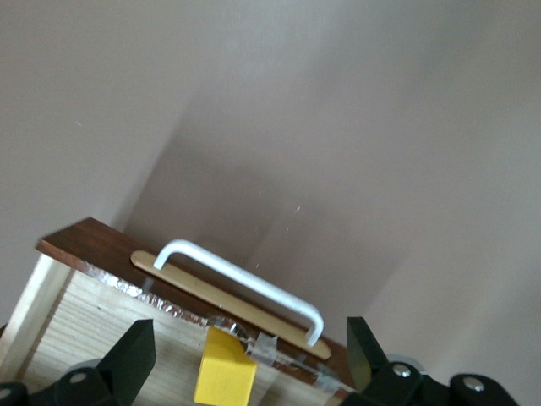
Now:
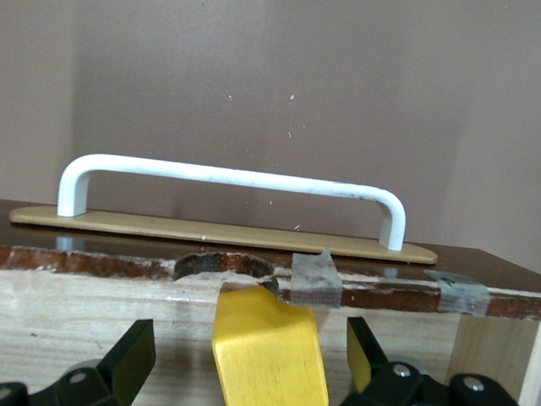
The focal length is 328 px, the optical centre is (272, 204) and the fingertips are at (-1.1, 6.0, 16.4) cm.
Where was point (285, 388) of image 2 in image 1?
[228, 392]
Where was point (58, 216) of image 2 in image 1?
[154, 267]
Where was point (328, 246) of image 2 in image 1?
[278, 332]
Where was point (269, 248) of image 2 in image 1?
[250, 323]
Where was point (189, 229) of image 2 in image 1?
[215, 297]
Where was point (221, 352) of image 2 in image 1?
[205, 363]
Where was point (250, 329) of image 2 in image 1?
[223, 358]
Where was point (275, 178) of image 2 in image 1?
[266, 287]
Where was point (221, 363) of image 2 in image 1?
[203, 368]
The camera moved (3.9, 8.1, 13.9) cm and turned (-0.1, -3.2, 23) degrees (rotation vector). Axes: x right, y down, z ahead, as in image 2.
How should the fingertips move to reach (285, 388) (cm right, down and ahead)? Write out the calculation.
In image 1: (228, 392)
Lens distortion: small
Without the rotation = (228, 392) rotated by (0.1, 3.2, -23) degrees = (323, 390)
Parallax in x = 323 - 285 = 38 px
Pixels from centre = 323 - 272 = 51 px
Depth = (focal length * move right - pixels from centre * move ahead) / parallax = (328 * 3.9 - 51 * 13.9) / 38 = (1279.2 - 708.9) / 38 = 570.3 / 38 = 15.0 cm
Right of the camera = (x - centre x) * depth / focal length = (285 - 272) * 15.0 / 328 = 0.6 cm
Down from the camera = (y - centre y) * depth / focal length = (388 - 204) * 15.0 / 328 = 8.4 cm
From the fingertips = (right, down, depth) - fingertips = (0.6, 8.4, 15.0) - (-1.1, 6.0, 16.4) = (1.7, 2.4, -1.4) cm
Is that point where the fingertips would close? no
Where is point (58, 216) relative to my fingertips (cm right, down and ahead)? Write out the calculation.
In image 1: (154, 267)
Lens distortion: small
Without the rotation = (154, 267) rotated by (0.1, 3.2, -23) degrees = (207, 302)
Parallax in x = 207 - 58 = 149 px
Pixels from centre = 207 - 272 = -65 px
Depth = (focal length * move right - pixels from centre * move ahead) / parallax = (328 * 3.9 - (-65) * 13.9) / 149 = (1279.2 - (-903.5)) / 149 = 2182.7 / 149 = 14.6 cm
Right of the camera = (x - centre x) * depth / focal length = (58 - 272) * 14.6 / 328 = -9.5 cm
Down from the camera = (y - centre y) * depth / focal length = (216 - 204) * 14.6 / 328 = 0.5 cm
From the fingertips = (right, down, depth) - fingertips = (-9.5, 0.5, 14.6) - (-1.1, 6.0, 16.4) = (-8.4, -5.5, -1.8) cm
Is that point where the fingertips would close? no
